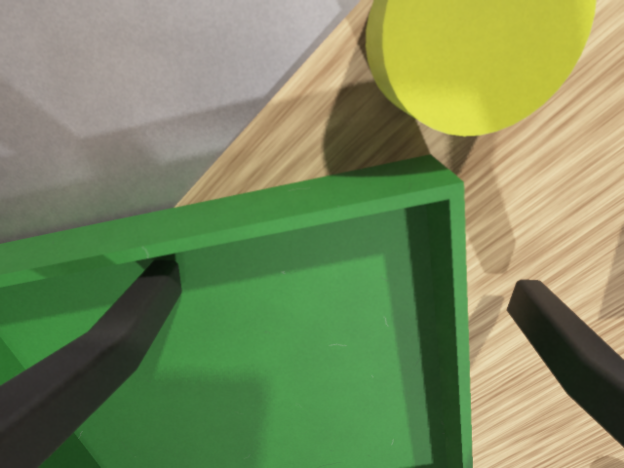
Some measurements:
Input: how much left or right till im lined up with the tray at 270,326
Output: Close to 2.2 cm to the left.
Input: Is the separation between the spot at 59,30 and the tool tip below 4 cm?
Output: No
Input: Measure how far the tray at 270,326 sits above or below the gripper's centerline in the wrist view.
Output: 1.7 cm down in the tool frame.
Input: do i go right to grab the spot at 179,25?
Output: No
